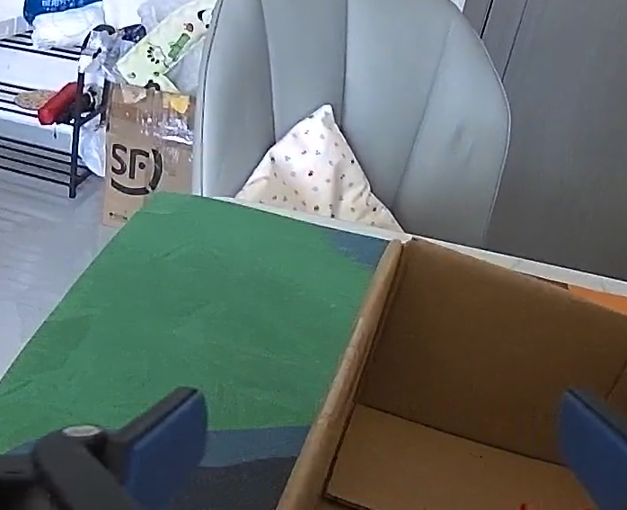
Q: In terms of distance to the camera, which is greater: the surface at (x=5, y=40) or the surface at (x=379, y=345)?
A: the surface at (x=5, y=40)
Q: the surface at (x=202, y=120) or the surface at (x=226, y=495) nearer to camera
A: the surface at (x=226, y=495)
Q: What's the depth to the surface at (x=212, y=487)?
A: 283 mm
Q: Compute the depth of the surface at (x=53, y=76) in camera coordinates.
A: 1912 mm
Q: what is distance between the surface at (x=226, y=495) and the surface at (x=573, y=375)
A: 170 mm
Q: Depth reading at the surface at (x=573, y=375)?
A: 298 mm
